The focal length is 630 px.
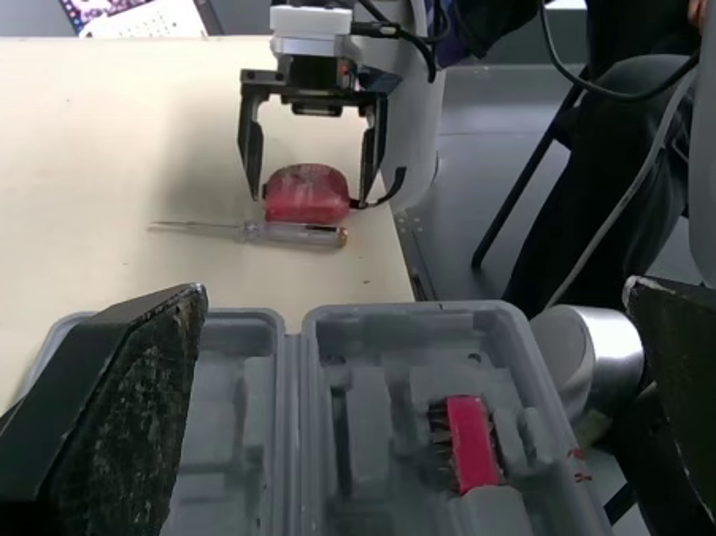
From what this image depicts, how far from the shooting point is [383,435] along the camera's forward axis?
0.279 m

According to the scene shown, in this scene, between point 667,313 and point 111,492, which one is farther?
point 667,313

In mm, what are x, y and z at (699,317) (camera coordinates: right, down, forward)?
(45, 7, 83)

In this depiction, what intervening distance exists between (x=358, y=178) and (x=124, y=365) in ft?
1.294

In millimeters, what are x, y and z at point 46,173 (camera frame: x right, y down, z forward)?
(-234, -71, 472)

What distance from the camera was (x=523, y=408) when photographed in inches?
11.21

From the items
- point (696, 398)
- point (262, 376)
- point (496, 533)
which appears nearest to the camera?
point (696, 398)

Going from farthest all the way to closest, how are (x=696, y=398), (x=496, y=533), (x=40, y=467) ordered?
1. (x=496, y=533)
2. (x=696, y=398)
3. (x=40, y=467)

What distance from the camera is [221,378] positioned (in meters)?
0.304

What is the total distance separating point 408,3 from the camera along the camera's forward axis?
17.50 inches

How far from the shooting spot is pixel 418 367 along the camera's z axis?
1.009 ft

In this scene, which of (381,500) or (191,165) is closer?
(381,500)

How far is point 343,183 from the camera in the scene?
1.419 feet

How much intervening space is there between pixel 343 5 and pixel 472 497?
288 mm

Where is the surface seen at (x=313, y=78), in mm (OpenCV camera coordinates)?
(-27, -117, 382)

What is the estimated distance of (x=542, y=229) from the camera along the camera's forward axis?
3.021ft

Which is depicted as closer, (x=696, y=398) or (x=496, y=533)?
(x=696, y=398)

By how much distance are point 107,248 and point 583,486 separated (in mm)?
308

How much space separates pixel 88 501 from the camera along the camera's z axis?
0.207ft

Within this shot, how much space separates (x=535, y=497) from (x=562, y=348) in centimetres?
17.3

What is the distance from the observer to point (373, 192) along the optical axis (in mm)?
438

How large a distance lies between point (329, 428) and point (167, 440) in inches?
7.91
